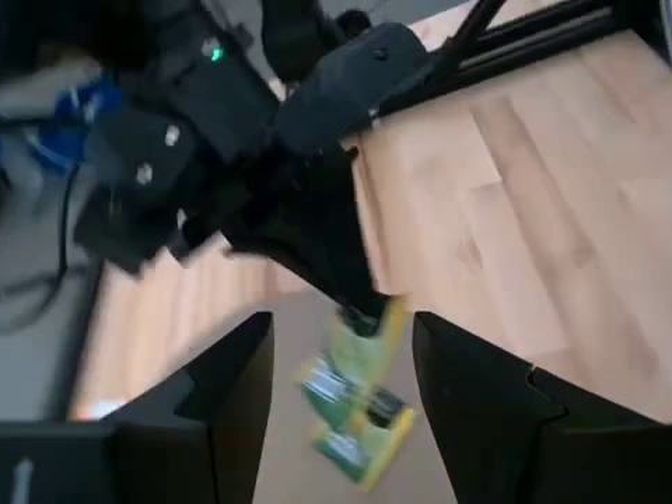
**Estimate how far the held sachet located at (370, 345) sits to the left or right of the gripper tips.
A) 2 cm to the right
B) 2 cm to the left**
A

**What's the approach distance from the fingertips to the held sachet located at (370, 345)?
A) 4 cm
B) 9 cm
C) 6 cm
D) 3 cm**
B

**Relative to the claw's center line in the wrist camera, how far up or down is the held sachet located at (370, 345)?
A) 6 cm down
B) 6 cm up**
A

